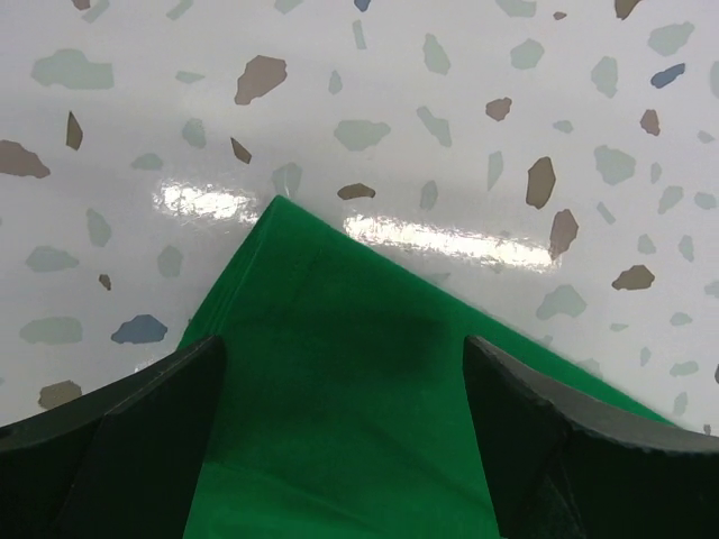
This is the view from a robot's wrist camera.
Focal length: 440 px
> Which one is closer to the lens, the point at (109, 386) or the point at (44, 393), in this image?
The point at (109, 386)
> How far does the point at (508, 445) lie from the point of view of this shot? Round it.
~4 inches
> Please report the distance between the lens and the point at (336, 61). Round it.
~6 inches
> Tell me the distance between the camera and the point at (263, 285). Round it.
~6 inches
> The point at (253, 395) is how far from the camera? Round it.
~6 inches
> Using depth, how far is the point at (336, 61) from the point at (508, 445)? Round it.
~5 inches
